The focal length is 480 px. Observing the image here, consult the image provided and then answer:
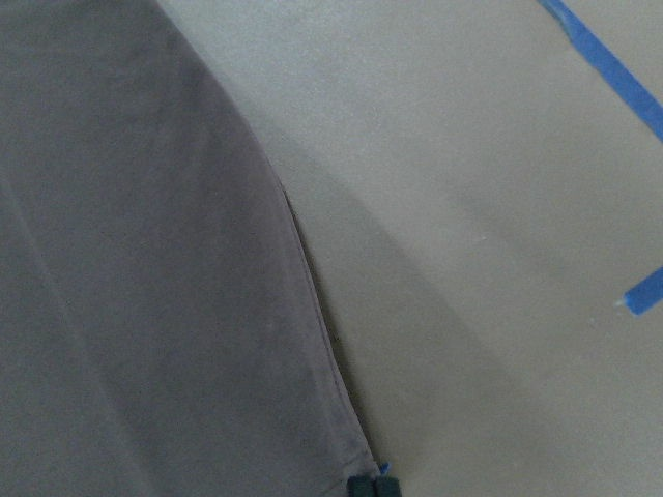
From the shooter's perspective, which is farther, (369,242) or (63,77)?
(63,77)

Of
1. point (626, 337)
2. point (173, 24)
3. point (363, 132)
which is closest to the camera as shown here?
point (626, 337)

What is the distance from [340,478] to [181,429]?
0.073m

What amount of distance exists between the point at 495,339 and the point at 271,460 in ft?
0.352

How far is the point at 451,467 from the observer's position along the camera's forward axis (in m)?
0.193

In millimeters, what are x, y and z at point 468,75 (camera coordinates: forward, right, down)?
(215, 61, -77)

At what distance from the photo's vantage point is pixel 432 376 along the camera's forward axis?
200mm

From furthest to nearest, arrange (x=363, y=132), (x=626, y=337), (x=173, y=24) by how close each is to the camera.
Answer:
(x=173, y=24) → (x=363, y=132) → (x=626, y=337)

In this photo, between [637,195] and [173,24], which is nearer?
[637,195]

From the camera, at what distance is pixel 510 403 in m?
0.194

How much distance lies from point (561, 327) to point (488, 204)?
0.192ft

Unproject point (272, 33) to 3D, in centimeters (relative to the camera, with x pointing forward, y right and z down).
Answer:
(23.4, -2.9, -10.4)

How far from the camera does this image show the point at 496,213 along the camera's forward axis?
8.07 inches

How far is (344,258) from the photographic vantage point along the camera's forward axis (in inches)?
8.37

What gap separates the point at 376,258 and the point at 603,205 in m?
0.096

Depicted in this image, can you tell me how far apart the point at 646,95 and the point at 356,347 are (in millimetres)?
163

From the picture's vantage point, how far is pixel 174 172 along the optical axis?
9.11 inches

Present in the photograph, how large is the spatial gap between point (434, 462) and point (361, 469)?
0.030m

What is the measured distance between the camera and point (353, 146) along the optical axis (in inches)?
8.63

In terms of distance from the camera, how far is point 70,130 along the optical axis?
0.244 metres

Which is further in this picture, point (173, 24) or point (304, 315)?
point (173, 24)

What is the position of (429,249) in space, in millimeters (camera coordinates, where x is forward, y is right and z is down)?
(207, 42, 1)

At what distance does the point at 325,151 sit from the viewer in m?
0.221
